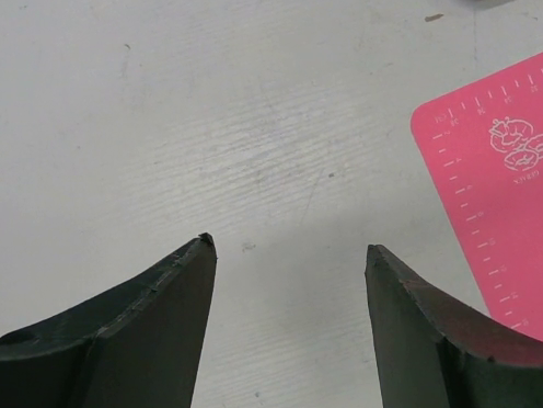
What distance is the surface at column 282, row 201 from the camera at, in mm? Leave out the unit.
312
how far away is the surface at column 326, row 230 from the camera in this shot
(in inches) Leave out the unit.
12.2
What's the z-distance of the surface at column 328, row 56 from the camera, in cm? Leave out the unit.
30.8
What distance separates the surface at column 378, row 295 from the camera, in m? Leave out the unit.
0.121
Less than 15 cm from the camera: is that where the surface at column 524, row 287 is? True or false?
False
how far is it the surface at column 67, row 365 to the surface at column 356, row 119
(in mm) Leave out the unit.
269
